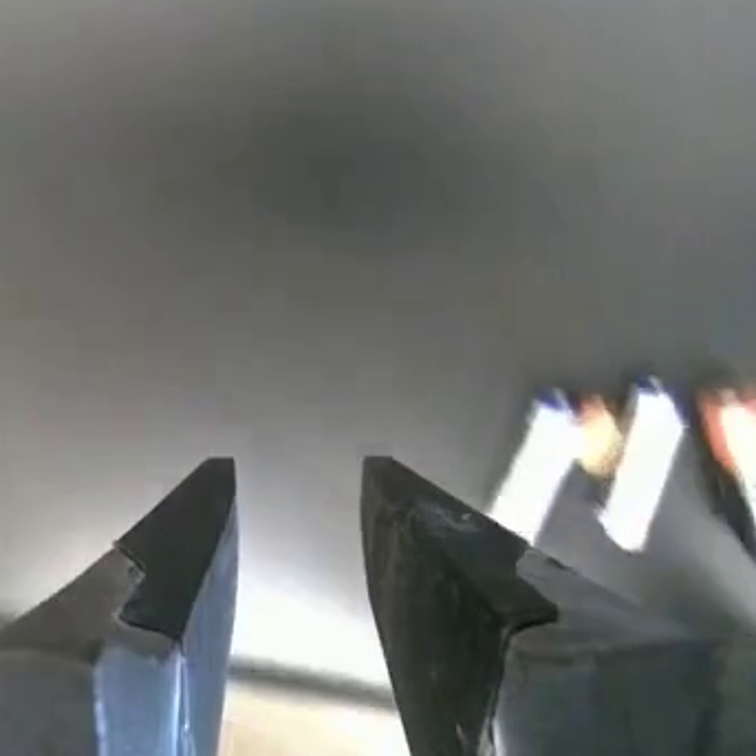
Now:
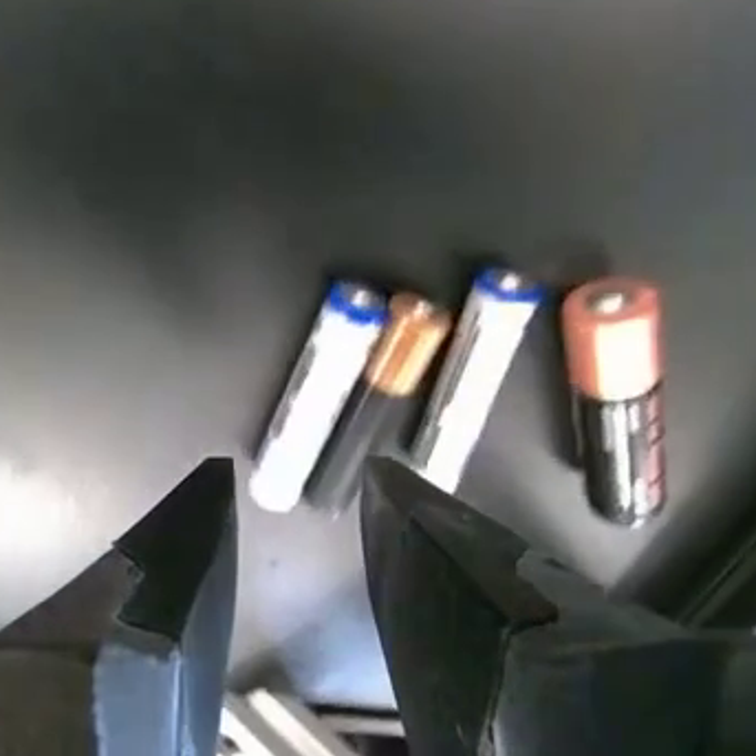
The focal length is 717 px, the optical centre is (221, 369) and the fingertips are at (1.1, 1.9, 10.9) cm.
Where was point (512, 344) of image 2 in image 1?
[668, 434]
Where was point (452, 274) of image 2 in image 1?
[618, 379]
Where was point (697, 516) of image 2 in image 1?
out of view
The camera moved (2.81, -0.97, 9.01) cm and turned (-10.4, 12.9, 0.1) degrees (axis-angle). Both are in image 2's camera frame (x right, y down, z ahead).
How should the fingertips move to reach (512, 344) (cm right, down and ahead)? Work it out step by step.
In image 1: (668, 434)
Lens distortion: too large to triangulate
Depth ≈ 11.0 cm
Right of the camera = (x − centre x) × depth / focal length = (512 − 221) × 11.0 / 717 = 4.5 cm
Down from the camera = (y − centre y) × depth / focal length = (344 − 369) × 11.0 / 717 = -0.4 cm
Offset = (right, down, depth) − fingertips = (4.5, -0.4, 11.0) − (1.1, 1.9, 10.9) = (3.4, -2.3, 0.1) cm
Between the fingers? no
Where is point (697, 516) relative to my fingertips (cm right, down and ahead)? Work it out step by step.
In image 1: out of view, so can't triangulate
Depth ≈ 15.3 cm
Right of the camera ≈ 10.3 cm
Down from the camera ≈ 3.2 cm
Offset = (right, down, depth) − fingertips = (10.3, 3.2, 15.3) − (1.1, 1.9, 10.9) = (9.2, 1.3, 4.4) cm
Between the fingers? no
